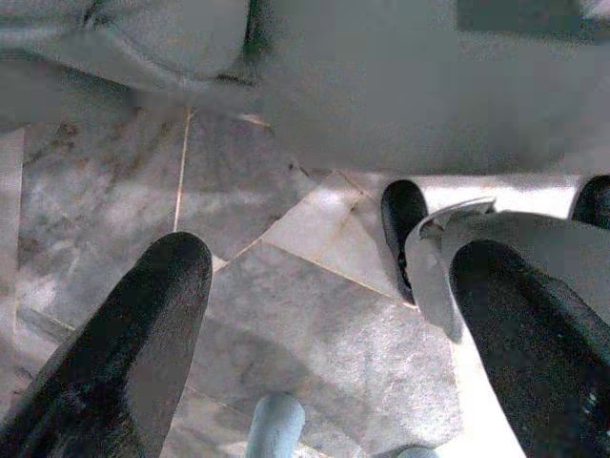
stone floor position in the image = 287,285
